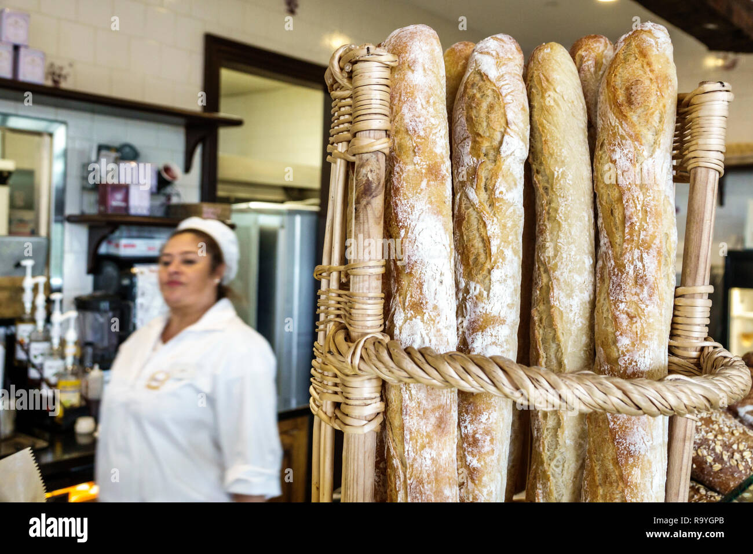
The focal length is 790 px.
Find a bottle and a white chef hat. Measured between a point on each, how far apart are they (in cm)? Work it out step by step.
Bottle: at (37, 337), depth ~ 209.8 cm
White chef hat: at (220, 240), depth ~ 208.2 cm
Difference in the image plane ~ 55.3 cm
Depth difference = 209.8 - 208.2 = 1.6 cm
Straight-line distance = sqrt(difference in the image plane**2 + depth difference**2) = sqrt(55.3**2 + 1.6**2) = 55.3 cm
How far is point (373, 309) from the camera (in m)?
0.925
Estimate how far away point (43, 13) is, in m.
2.101
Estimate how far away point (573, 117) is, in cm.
100.1
